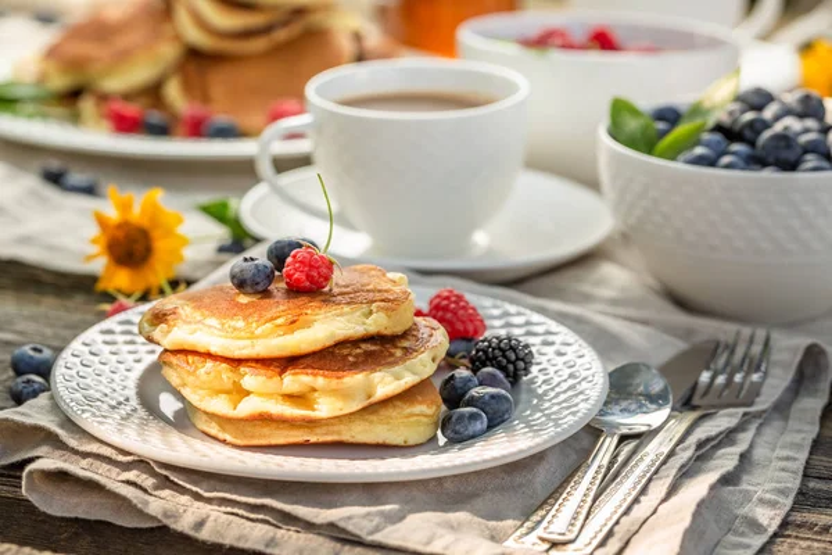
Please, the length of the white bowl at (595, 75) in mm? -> 136 mm, roughly.
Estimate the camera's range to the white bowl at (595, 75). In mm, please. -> Somewhere near 861 mm.
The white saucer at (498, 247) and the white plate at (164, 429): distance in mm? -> It's about 256 mm.
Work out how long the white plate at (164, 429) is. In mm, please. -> Roughly 185 mm.
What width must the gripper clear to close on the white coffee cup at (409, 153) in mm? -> I'd say 86 mm.
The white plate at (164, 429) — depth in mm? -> 601 mm or so.
